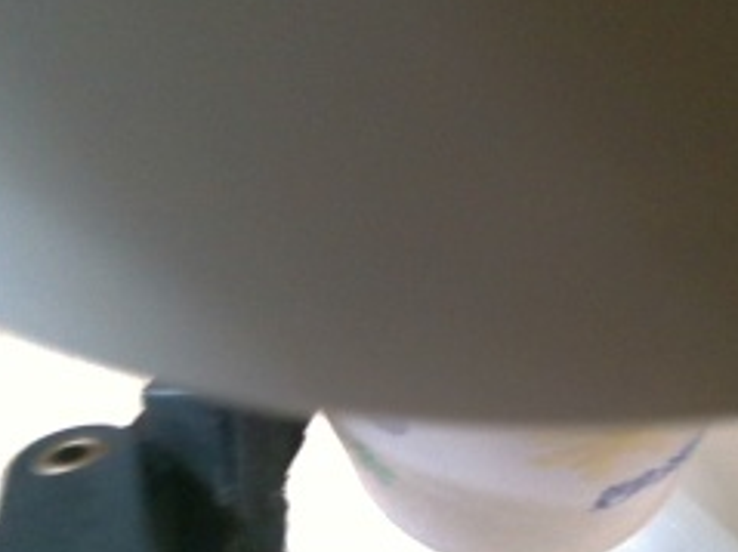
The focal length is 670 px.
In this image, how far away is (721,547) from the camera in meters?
0.175

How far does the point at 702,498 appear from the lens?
18.6 centimetres

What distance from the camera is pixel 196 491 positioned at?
2.94 inches

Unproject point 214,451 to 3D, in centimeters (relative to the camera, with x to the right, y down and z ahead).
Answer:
(-1.6, 1.8, 7.4)

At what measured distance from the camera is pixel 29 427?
0.799 ft

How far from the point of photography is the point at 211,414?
0.073m

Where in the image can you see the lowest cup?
(514,494)

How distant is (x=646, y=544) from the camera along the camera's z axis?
0.589 feet

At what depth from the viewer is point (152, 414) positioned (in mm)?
74

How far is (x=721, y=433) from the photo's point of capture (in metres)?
0.199

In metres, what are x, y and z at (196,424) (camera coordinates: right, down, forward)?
(-0.018, 0.015, 0.073)
